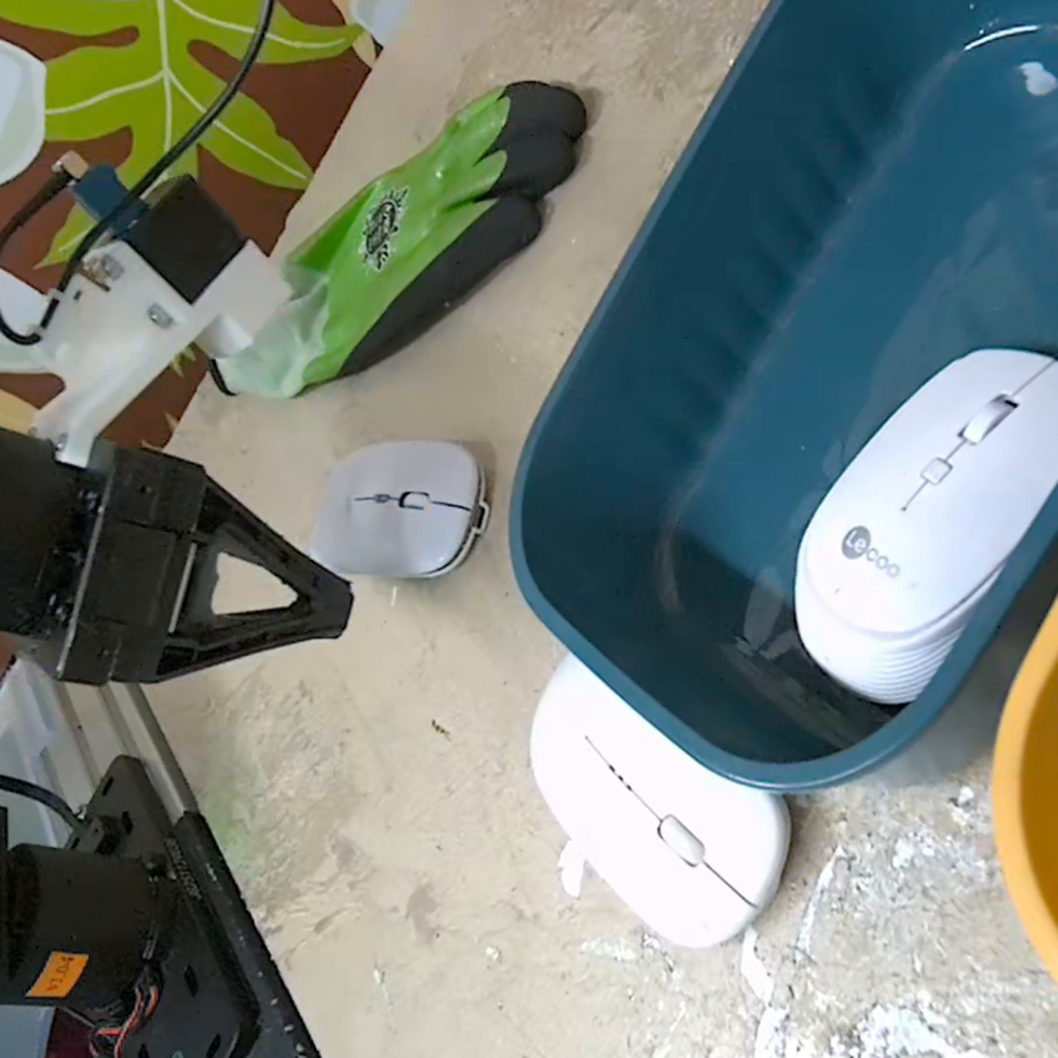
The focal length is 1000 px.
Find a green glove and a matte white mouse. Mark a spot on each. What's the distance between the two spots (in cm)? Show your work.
Green glove: at (448, 214), depth ≈ 46.7 cm
Matte white mouse: at (910, 535), depth ≈ 26.0 cm
Gap across the image ≈ 22.9 cm
Depth gap = 46.7 - 26.0 = 20.7 cm
Straight-line distance = √(gap across the image² + depth gap²) = √(22.9² + 20.7²) = 30.9 cm
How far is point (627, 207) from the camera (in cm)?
42.3
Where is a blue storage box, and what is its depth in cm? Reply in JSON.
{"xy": [1049, 43], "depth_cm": 31.0}
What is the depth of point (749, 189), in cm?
31.7
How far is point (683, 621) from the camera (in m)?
0.33
